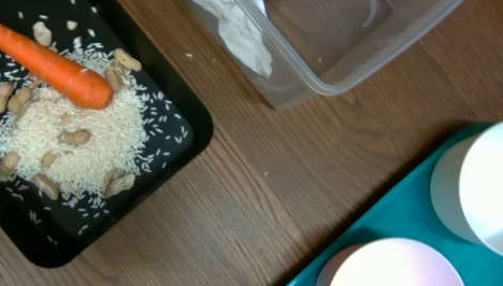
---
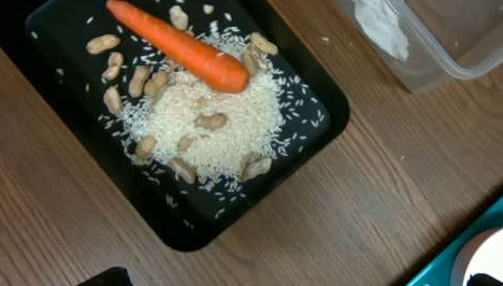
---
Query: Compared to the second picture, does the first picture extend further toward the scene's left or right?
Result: right
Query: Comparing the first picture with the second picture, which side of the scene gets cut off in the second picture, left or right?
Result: right
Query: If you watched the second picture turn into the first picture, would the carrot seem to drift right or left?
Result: left
